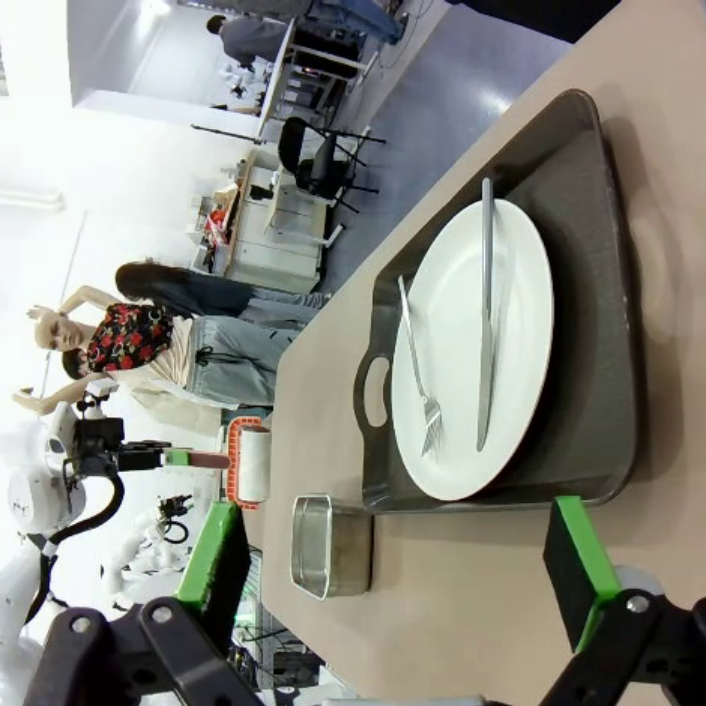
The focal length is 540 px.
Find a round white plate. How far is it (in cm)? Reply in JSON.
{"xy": [452, 394], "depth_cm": 47.6}
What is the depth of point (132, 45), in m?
4.070
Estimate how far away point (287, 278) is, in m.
4.675
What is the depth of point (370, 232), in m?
3.515
